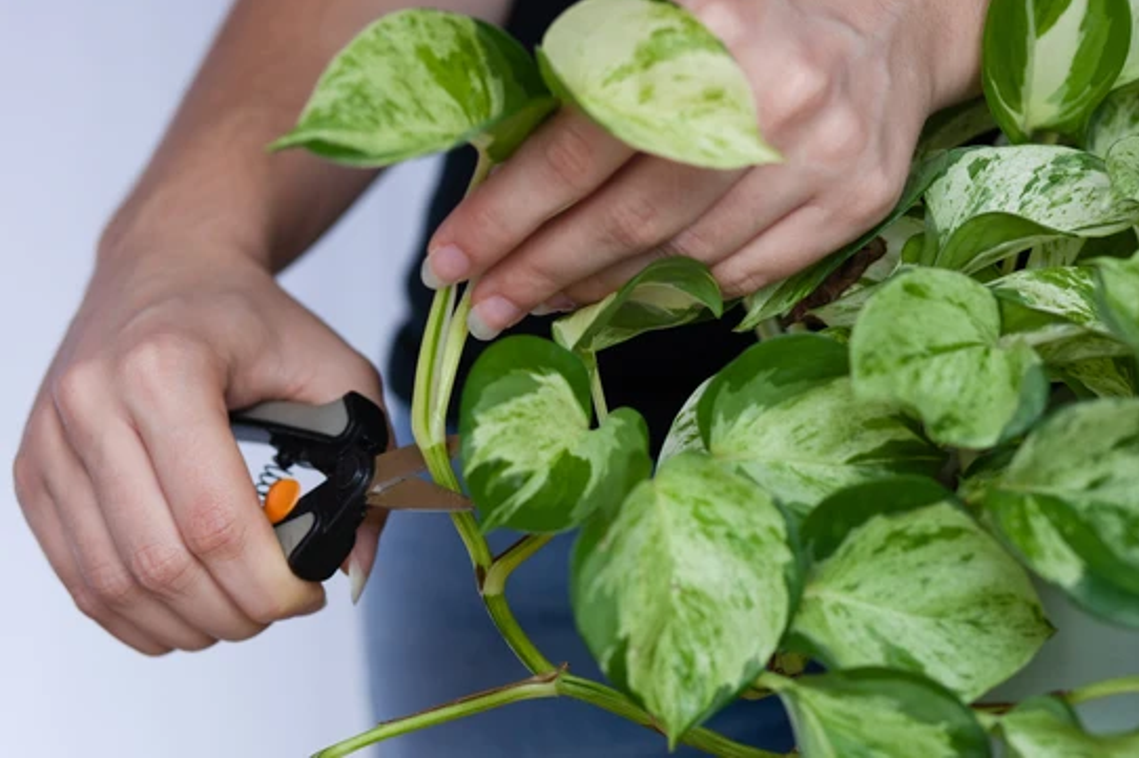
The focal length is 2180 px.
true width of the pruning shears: 6 centimetres.
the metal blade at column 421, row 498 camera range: 61 centimetres.
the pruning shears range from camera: 65 centimetres.
